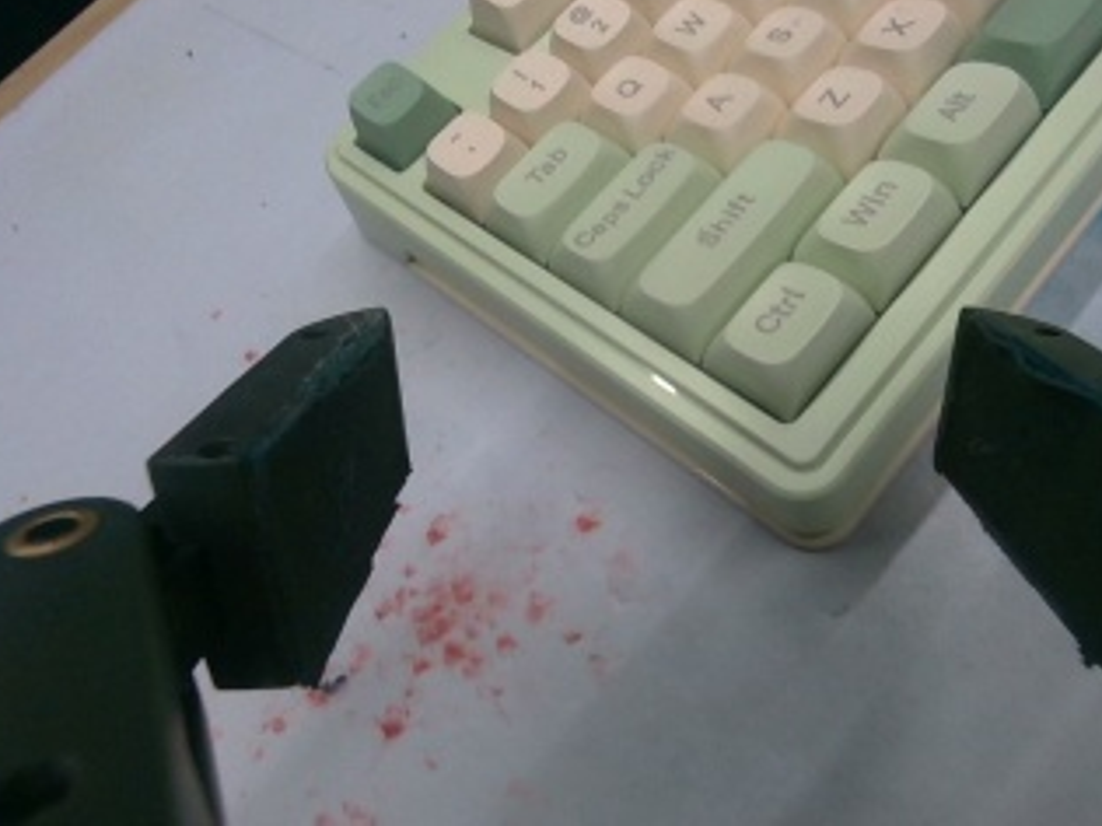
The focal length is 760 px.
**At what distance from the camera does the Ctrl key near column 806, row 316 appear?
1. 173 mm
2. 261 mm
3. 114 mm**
3. 114 mm

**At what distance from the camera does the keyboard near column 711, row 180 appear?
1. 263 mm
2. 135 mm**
2. 135 mm

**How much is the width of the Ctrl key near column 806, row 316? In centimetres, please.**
2.2 cm

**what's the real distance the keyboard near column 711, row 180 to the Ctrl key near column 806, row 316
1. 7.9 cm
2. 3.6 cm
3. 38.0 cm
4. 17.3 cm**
2. 3.6 cm

